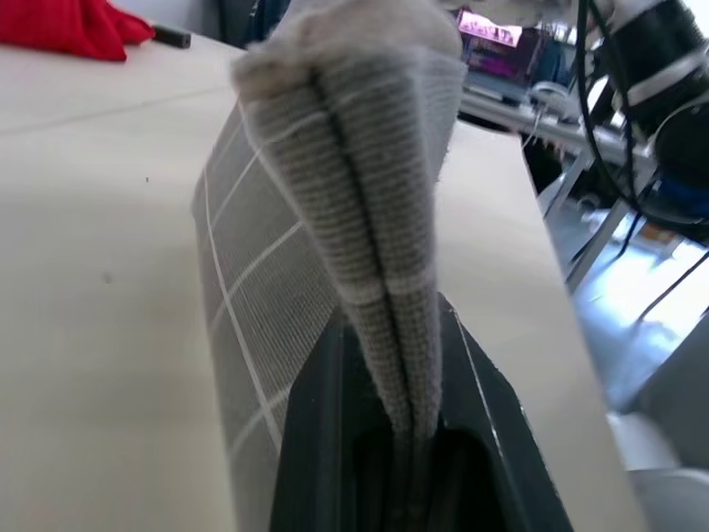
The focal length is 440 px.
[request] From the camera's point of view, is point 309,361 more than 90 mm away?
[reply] nope
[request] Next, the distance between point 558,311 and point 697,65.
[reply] about 186 mm
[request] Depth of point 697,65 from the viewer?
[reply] about 285 mm
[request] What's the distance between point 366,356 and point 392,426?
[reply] about 10 mm
